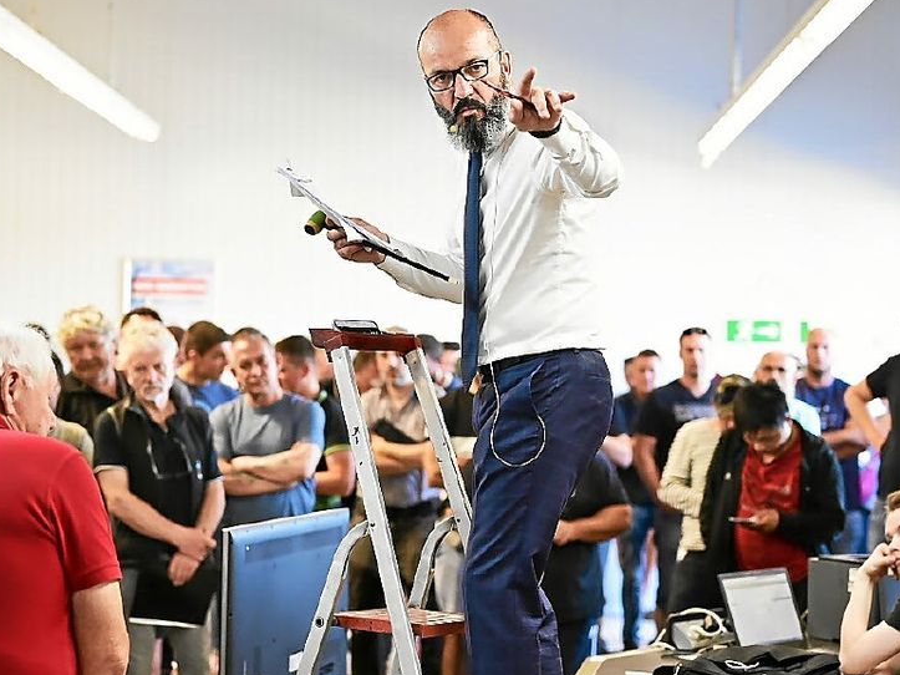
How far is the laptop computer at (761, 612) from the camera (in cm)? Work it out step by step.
Opposite edges: (751, 571), (771, 645)
Physical size ~ 22.8 cm
Apparent size = sqrt((771 - 751)**2 + (645 - 571)**2) = 77 px
Focal length ~ 1550 px
Depth = focal length * physical size / apparent size = 1550 * 22.8 / 77 = 459.0 cm
